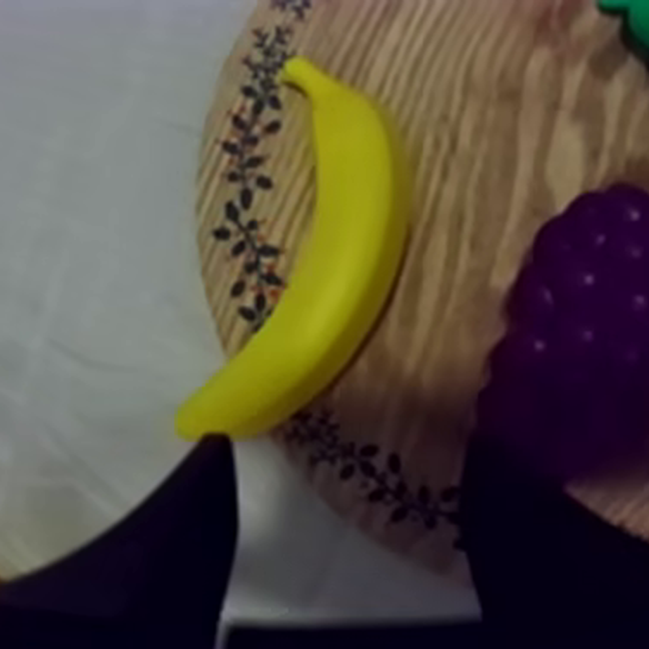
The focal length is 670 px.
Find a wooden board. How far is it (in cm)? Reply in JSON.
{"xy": [542, 113], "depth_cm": 24.9}
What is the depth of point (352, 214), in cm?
23.4
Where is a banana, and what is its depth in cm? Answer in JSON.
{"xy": [294, 356], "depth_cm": 23.4}
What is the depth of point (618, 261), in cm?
19.8
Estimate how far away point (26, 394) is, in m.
0.331
